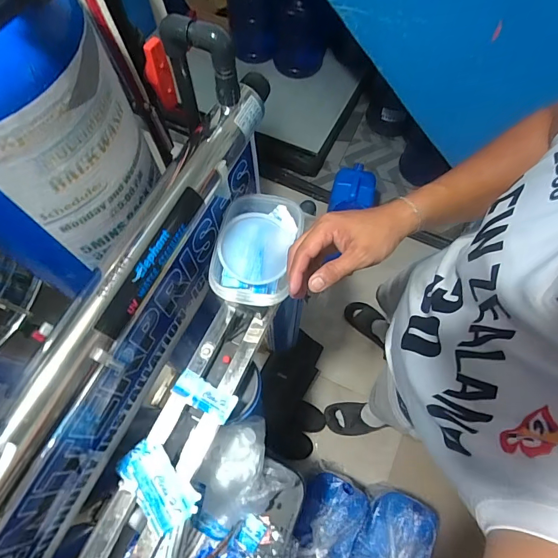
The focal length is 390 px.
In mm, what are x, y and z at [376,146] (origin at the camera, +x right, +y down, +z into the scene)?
(498, -679, 1985)

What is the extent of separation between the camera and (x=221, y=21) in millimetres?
2217

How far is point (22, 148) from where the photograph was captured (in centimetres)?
34.9

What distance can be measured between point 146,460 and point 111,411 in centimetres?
8.7

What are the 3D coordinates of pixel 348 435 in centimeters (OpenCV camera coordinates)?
(26.2, 59.1, 146.8)

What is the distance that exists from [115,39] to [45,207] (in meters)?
0.237

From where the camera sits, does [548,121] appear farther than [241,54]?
No

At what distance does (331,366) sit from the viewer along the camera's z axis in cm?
156.6

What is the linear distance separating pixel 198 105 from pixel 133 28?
144 millimetres

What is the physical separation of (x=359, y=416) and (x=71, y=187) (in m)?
1.342

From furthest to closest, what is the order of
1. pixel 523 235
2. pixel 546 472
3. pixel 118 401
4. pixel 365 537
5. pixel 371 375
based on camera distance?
pixel 371 375 → pixel 365 537 → pixel 118 401 → pixel 523 235 → pixel 546 472

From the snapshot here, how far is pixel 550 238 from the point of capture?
0.274 meters

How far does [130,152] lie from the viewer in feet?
1.567

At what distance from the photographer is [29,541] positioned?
0.440 meters

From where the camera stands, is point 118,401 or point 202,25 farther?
point 118,401

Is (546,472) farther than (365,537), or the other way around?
(365,537)

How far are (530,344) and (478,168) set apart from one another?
26.8cm

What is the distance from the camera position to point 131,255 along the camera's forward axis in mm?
408

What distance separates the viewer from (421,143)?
1.659 meters

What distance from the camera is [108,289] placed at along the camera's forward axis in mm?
394

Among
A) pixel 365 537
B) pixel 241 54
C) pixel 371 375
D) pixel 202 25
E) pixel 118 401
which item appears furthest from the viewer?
pixel 241 54

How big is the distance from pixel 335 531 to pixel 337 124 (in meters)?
1.803

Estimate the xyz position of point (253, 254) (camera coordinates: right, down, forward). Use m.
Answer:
(-0.038, -0.035, 0.563)
